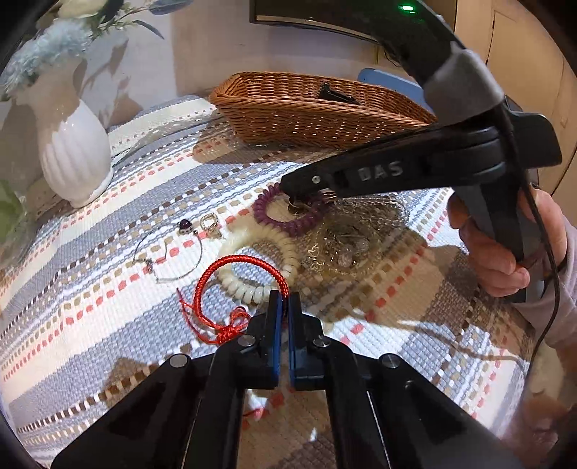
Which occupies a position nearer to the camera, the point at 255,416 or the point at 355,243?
the point at 255,416

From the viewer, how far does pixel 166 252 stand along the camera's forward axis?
15.0 cm

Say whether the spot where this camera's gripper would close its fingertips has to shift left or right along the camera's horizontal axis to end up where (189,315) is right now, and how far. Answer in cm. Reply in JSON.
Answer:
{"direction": "left", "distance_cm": 6.0}

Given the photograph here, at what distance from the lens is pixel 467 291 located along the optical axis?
0.451 feet

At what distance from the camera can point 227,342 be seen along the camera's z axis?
0.079 meters

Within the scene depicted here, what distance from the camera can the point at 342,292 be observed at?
0.138m

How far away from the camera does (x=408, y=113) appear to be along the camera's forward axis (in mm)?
267

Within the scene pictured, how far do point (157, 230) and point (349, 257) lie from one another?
153mm

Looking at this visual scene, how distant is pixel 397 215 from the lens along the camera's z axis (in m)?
0.184

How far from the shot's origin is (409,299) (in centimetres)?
13.6

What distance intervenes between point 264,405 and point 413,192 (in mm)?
234

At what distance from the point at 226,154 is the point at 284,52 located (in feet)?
1.036

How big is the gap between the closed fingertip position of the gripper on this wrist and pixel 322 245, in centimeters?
4.7

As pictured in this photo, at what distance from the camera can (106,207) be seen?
0.579ft

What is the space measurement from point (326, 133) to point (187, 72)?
271mm

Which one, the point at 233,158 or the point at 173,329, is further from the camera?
the point at 233,158

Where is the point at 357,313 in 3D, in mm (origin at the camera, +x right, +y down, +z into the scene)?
(45, 46, 130)

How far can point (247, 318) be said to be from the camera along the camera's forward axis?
0.125 metres

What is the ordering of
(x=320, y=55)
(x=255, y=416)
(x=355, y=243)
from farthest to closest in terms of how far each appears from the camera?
(x=320, y=55) > (x=355, y=243) > (x=255, y=416)

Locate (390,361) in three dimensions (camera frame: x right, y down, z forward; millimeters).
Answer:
(37, 43, 64)

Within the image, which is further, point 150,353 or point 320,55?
point 320,55

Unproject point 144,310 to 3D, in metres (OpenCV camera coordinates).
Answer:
(-0.095, 0.047, 0.121)

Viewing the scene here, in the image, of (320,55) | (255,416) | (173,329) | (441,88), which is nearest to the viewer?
(441,88)

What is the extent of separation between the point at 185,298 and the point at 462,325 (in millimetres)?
203

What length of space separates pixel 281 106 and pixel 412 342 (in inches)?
8.38

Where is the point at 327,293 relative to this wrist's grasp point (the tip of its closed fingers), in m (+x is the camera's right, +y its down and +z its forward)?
(0.027, -0.001, 0.008)

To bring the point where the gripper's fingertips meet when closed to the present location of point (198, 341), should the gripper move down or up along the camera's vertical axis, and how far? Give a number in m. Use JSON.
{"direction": "down", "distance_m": 0.025}
